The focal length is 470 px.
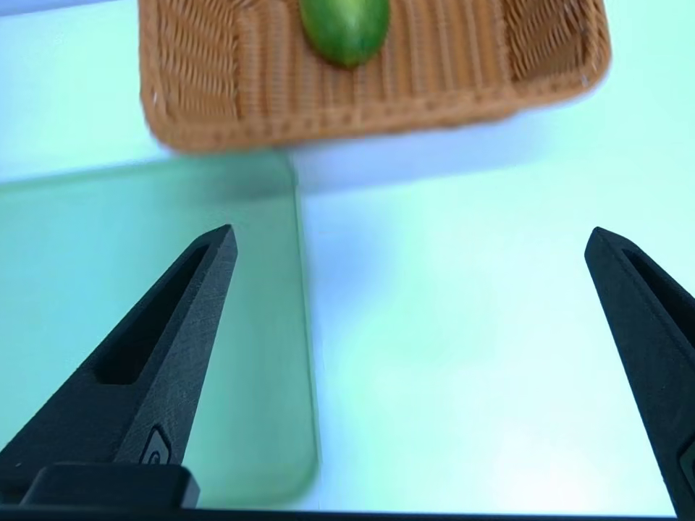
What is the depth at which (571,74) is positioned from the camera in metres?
0.283

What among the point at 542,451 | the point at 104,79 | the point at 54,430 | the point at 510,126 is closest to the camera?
the point at 54,430

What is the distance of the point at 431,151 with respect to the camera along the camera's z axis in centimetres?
37.4

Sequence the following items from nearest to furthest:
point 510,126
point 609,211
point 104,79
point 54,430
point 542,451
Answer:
point 54,430 < point 542,451 < point 609,211 < point 510,126 < point 104,79

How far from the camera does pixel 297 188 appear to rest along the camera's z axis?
0.381 m

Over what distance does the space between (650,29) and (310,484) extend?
445mm

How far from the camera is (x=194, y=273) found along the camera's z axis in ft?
0.335

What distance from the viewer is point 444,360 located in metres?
0.340

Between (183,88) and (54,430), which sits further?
(183,88)

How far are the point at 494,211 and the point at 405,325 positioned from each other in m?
0.112

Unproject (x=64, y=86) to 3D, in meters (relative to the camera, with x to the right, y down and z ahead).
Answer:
(-0.253, -0.156, 0.431)

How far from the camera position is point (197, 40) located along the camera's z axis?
0.359m

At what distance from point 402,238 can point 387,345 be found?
0.082m

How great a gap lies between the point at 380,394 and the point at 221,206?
19.3 cm

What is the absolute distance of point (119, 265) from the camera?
384mm

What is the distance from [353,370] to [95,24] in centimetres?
39.1

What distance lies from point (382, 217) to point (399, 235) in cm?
2.0

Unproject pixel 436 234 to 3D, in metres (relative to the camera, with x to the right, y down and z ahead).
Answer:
(0.069, -0.020, 0.360)

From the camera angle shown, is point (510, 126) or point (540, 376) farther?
point (510, 126)

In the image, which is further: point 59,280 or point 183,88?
point 59,280

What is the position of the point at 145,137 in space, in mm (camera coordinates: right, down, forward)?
(-172, -105, 408)

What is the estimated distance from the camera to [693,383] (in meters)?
0.074

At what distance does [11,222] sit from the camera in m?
0.402
